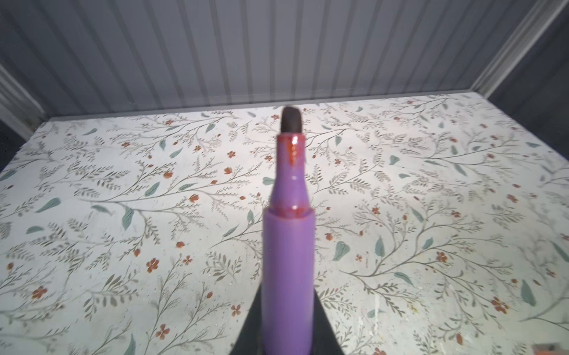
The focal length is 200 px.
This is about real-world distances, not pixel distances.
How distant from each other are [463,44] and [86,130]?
92.2 cm

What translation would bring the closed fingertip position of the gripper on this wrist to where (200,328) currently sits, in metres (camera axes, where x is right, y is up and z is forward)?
(-0.098, -0.114, 0.139)

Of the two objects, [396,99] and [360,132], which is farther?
[396,99]

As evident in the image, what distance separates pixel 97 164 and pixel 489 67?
100.3cm

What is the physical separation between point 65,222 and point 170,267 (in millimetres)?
186

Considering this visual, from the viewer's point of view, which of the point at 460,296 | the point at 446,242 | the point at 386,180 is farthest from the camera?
the point at 386,180

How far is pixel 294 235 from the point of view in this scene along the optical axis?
0.167ft

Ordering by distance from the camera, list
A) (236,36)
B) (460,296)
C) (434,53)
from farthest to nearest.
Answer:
(434,53), (236,36), (460,296)

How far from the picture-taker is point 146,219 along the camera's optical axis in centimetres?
30.9

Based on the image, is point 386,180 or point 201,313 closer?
point 201,313

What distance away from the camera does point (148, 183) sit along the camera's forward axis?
0.35m

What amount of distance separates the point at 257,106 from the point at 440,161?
0.42 metres

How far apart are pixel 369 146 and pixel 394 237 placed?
193 mm

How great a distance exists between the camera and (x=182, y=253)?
0.926ft

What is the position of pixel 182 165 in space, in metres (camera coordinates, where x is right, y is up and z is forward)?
(-0.192, 0.020, 0.375)

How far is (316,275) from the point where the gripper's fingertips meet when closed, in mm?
199

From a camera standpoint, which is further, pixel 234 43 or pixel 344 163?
pixel 234 43

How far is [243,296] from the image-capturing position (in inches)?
10.02

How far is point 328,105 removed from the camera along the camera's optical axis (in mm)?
511

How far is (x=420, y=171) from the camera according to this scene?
39.3 cm

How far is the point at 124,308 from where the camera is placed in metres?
0.24

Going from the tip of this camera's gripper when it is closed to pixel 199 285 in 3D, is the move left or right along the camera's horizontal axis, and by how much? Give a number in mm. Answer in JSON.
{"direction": "left", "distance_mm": 110}

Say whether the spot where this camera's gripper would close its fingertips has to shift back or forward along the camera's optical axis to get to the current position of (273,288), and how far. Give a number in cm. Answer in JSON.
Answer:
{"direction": "back", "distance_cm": 4.1}

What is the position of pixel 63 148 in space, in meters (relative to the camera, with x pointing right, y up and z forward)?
(-0.432, 0.053, 0.388)

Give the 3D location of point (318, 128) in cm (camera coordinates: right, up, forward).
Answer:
(7.6, 10.4, 45.7)

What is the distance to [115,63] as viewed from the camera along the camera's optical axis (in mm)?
417

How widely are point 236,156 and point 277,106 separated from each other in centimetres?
18.0
